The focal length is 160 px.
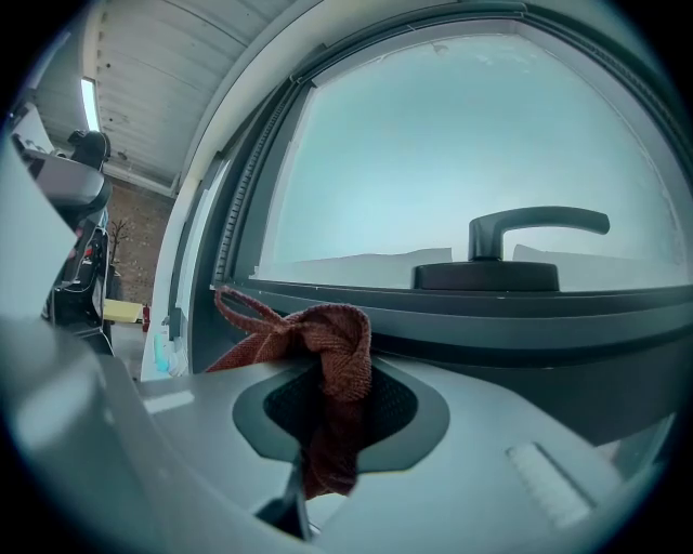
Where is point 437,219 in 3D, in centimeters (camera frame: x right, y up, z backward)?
(9.8, 5.6, -15.8)

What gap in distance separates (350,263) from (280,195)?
0.885 ft

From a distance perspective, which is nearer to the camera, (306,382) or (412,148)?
(306,382)

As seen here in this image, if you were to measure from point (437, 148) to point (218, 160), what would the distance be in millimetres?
2465

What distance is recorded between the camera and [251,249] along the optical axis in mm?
325

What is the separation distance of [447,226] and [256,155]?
43.9 centimetres

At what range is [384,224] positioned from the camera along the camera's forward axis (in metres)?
0.19

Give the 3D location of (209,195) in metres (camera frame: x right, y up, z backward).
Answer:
(-1.424, 0.791, -1.311)

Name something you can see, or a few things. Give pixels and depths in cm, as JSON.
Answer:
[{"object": "dark red woven cloth", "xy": [337, 346], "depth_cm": 8.1}]

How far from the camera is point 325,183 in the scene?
10.59 inches

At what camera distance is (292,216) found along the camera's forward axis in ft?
0.99

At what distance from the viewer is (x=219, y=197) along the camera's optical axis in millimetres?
294

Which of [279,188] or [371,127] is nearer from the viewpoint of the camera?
[371,127]

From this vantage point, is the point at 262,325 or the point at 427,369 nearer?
the point at 427,369

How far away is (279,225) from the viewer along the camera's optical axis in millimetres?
323

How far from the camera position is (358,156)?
23.8 cm

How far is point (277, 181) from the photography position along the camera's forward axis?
36.5 cm

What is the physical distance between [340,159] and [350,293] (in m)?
0.25
